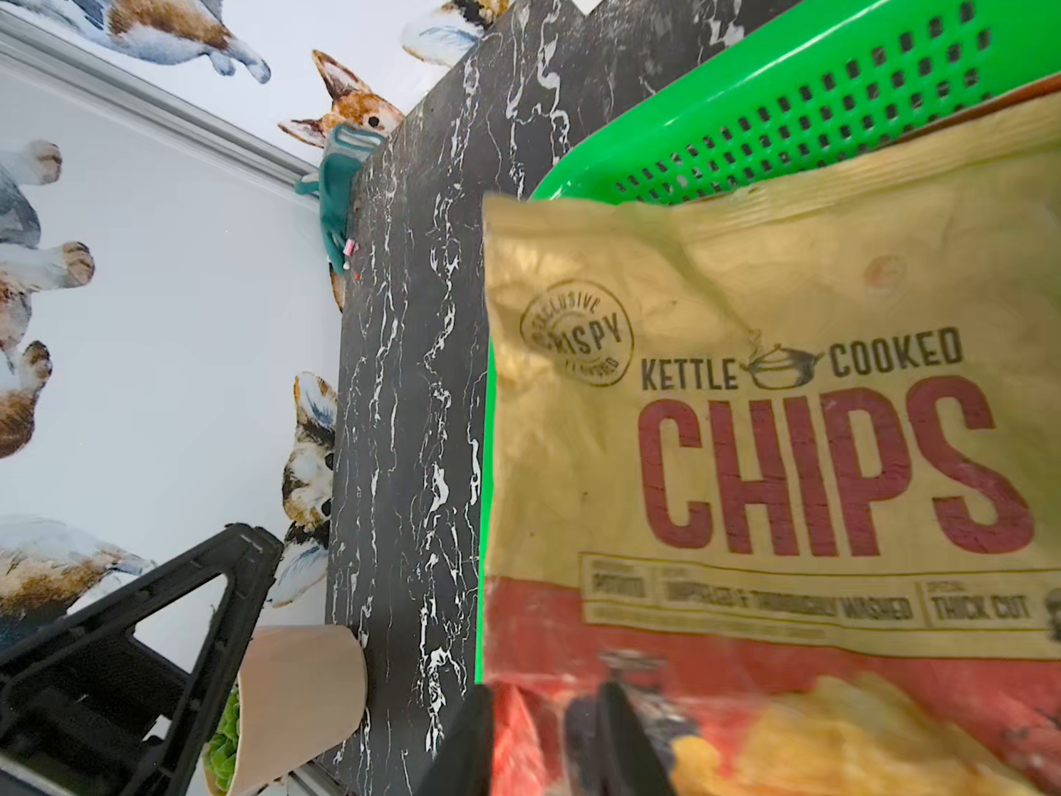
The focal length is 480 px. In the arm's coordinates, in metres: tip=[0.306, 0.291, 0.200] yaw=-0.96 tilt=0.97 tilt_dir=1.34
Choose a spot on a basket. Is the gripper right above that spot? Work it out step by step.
Basket: at (848, 73)
Where the gripper would land: (824, 609)
Offset right in the picture ≈ 0.048 m
Offset up in the picture ≈ 0.182 m
Picture right, in the arm's axes = (cos(yaw), sin(yaw)) = (cos(-0.96), sin(-0.96)) = (0.574, -0.819)
Picture up, in the arm's axes = (-sin(yaw), cos(yaw)) = (0.819, 0.574)
Move = offset right · picture right + offset up · picture up = 0.048 · (0.574, -0.819) + 0.182 · (0.819, 0.574) = (0.177, 0.065) m
New position = tip + move = (0.306, 0.291) + (0.177, 0.065) = (0.483, 0.356) m
Distance to move = √(0.177² + 0.065²) = 0.189 m
Lined up (within 0.02 m)? 0.189 ≥ 0.02, so no
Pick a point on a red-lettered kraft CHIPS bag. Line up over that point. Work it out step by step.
Red-lettered kraft CHIPS bag: at (848, 518)
Where the gripper would land: (824, 609)
Offset right in the picture ≈ 0.031 m
Offset up in the picture ≈ 0.037 m
Picture right, in the arm's axes = (cos(yaw), sin(yaw)) = (cos(-0.96), sin(-0.96)) = (0.574, -0.819)
Picture up, in the arm's axes = (-sin(yaw), cos(yaw)) = (0.819, 0.574)
Move = offset right · picture right + offset up · picture up = 0.031 · (0.574, -0.819) + 0.037 · (0.819, 0.574) = (0.048, -0.004) m
New position = tip + move = (0.306, 0.291) + (0.048, -0.004) = (0.354, 0.287) m
Distance to move = √(0.048² + (-0.004)²) = 0.048 m
Lined up before moving (within 0.02 m)? 0.048 ≥ 0.02, so no
